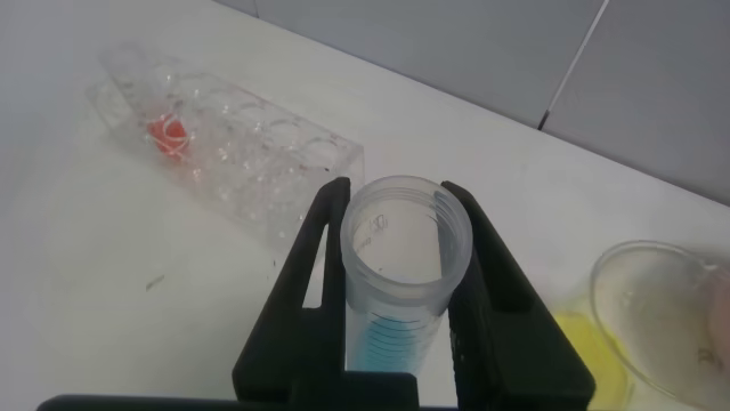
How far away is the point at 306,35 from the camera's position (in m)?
0.483

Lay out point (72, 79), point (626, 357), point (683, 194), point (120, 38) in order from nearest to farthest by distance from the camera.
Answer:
point (626, 357)
point (683, 194)
point (72, 79)
point (120, 38)

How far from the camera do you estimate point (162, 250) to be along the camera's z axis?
1.028 ft

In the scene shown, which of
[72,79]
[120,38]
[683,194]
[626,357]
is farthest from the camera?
[120,38]

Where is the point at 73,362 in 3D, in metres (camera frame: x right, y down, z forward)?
(-0.207, 0.110, 0.263)

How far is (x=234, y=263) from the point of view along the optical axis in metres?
0.305

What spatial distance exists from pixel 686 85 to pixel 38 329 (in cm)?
53.8

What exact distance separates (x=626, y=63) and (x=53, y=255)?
0.511m

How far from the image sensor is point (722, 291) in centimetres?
28.4

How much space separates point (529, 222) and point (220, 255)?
26.8cm

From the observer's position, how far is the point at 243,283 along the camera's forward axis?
0.968 ft

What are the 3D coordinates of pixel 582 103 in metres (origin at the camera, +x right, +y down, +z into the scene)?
(0.206, -0.099, 0.343)

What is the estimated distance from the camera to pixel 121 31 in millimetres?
522

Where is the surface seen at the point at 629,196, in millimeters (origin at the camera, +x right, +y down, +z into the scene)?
(245, -12, 338)

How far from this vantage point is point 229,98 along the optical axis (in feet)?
1.029

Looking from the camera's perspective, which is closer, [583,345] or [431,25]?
[583,345]

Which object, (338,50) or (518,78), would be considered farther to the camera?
(338,50)

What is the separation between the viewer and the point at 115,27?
0.528 meters

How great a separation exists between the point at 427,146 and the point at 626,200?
7.43 inches

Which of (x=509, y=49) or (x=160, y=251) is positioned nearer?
(x=160, y=251)

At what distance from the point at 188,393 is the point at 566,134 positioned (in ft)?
1.318

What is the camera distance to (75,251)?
320 millimetres

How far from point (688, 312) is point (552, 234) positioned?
108mm
